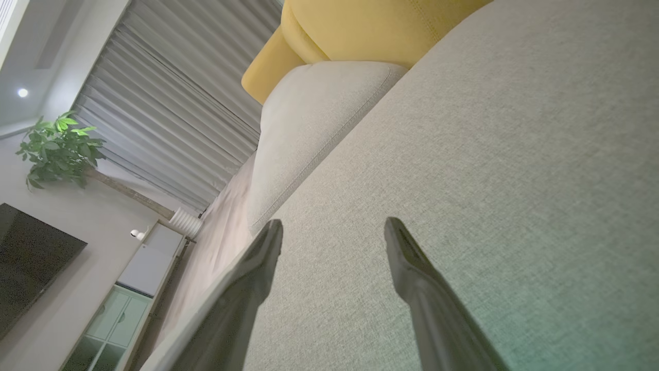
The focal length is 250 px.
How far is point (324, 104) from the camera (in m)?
0.652
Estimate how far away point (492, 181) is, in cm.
16.4
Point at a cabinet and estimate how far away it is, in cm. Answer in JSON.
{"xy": [134, 288], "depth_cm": 209.2}
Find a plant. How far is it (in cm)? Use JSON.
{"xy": [56, 149], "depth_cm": 240.9}
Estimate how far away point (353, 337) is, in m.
0.174
